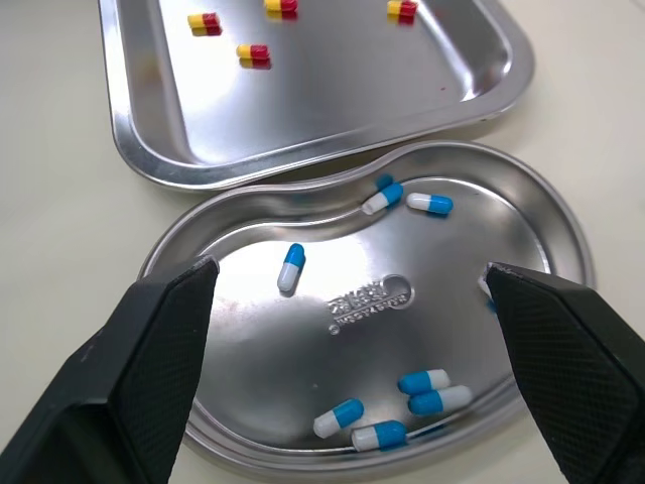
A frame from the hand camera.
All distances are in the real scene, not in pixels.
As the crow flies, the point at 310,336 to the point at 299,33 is nineteen centimetres.
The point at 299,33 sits twenty-five centimetres from the camera.
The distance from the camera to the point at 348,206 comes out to eighteen centimetres.
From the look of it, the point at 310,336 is sixteen centimetres from the camera.
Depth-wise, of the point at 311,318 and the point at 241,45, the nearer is the point at 311,318.
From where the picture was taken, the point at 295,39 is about twenty-five centimetres away.
